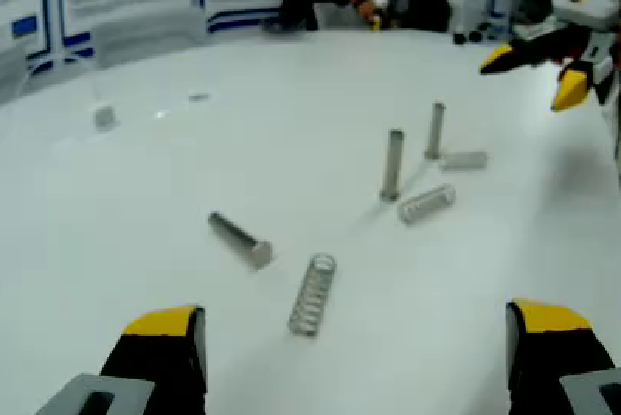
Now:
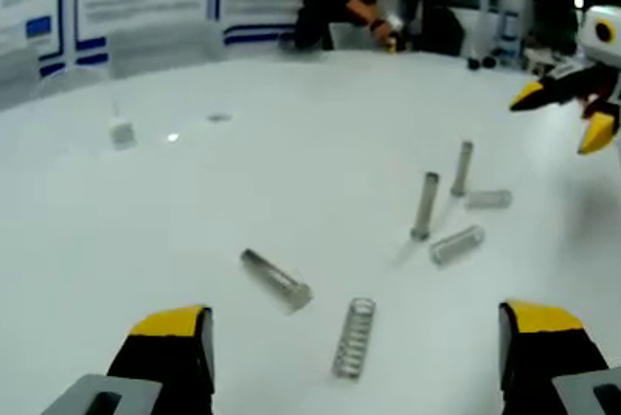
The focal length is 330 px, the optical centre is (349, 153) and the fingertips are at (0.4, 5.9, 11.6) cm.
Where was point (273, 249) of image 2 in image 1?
[242, 213]
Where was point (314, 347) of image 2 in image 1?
[275, 305]
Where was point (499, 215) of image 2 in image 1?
[474, 175]
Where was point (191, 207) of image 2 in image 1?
[167, 181]
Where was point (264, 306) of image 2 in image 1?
[229, 267]
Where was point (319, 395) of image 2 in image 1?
[276, 352]
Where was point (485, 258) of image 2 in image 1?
[456, 218]
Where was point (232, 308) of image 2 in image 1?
[198, 271]
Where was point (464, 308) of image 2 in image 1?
[435, 268]
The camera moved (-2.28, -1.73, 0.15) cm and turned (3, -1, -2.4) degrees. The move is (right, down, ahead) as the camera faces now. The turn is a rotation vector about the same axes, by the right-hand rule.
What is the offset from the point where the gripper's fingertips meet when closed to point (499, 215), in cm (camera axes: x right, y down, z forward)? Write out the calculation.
In image 1: (474, 175)
Lens distortion: too large to triangulate
Estimated depth ~ 30.1 cm
Right of the camera ~ 14.9 cm
Down from the camera ~ 6.1 cm
From the fingertips = (right, down, depth) - fingertips = (14.9, 6.1, 30.1) - (0.4, 5.9, 11.6) = (14.5, 0.2, 18.5) cm
Between the fingers? no
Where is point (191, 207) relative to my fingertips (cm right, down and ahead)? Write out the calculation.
In image 1: (167, 181)
Lens distortion: too large to triangulate
Estimated depth ~ 27.4 cm
Right of the camera ~ -14.4 cm
Down from the camera ~ 4.9 cm
From the fingertips = (right, down, depth) - fingertips = (-14.4, 4.9, 27.4) - (0.4, 5.9, 11.6) = (-14.8, -1.0, 15.8) cm
Between the fingers? no
